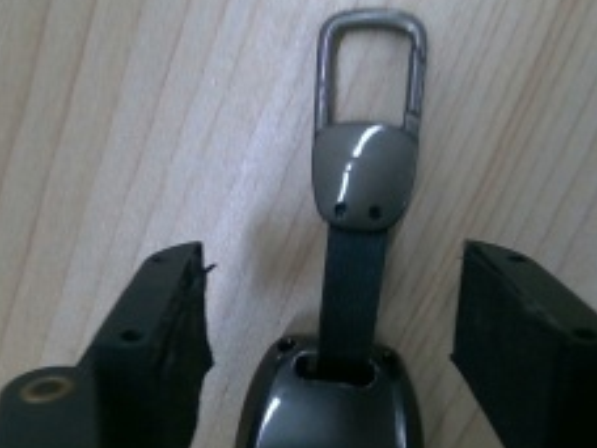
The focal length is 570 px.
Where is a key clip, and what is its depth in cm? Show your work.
Location: (365, 153)
Opposite edges: (361, 230), (374, 7)
Size in the image = √((374 - 361)² + (230 - 7)²) = 223 px
Real size ≈ 4.4 cm
Distance from the camera = focal length × real size / size in the image = 570 × 4.4 / 223 = 11.2 cm
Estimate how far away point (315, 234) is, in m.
0.126
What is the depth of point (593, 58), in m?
0.109
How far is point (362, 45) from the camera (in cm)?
11.6
